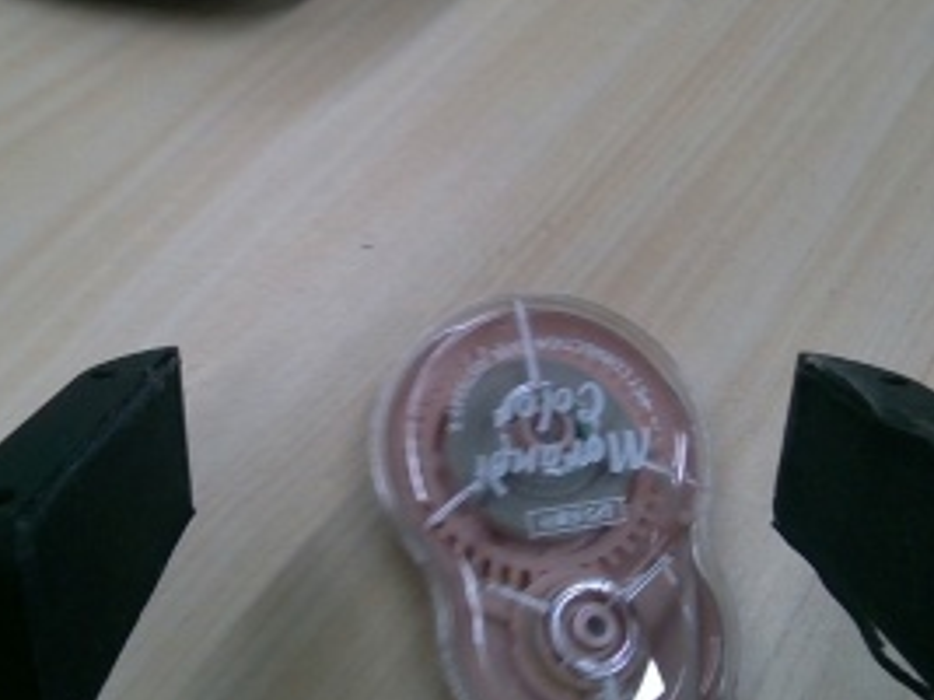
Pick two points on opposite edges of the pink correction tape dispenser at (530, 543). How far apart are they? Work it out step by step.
Physical span ≈ 4.3 cm
Edges: (415, 557), (700, 524)
Span in pixels = √((700 - 415)² + (557 - 524)²) = 287 px
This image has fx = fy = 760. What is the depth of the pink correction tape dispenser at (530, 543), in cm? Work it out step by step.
Depth = focal length × physical span / span in pixels = 760 × 4.3 / 287 = 11.4 cm
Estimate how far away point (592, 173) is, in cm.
16.0
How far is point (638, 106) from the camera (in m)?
0.169
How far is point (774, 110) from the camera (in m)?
0.169
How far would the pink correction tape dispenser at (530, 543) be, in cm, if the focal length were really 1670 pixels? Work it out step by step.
Depth = focal length × physical span / span in pixels = 1670 × 4.3 / 287 = 25.0 cm
